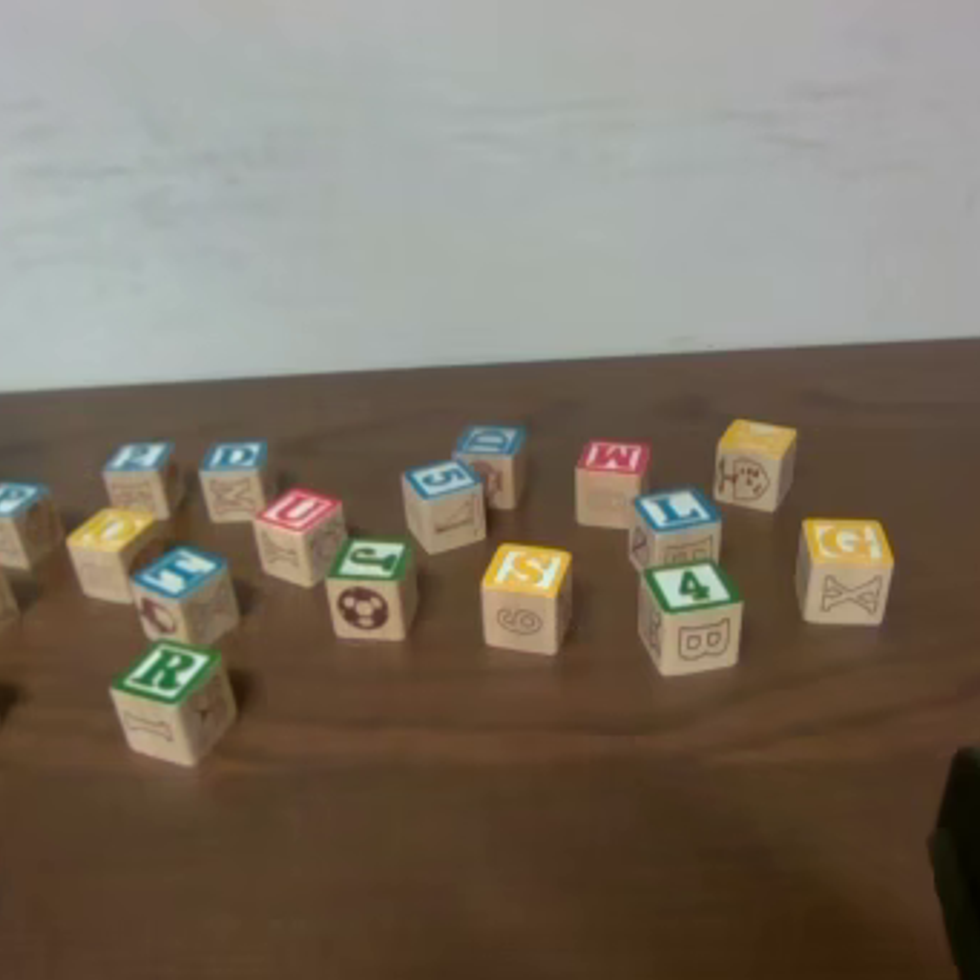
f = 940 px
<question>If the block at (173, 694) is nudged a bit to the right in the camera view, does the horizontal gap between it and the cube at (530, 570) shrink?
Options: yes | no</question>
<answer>yes</answer>
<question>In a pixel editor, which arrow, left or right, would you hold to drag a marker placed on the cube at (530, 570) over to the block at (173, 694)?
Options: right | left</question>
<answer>left</answer>
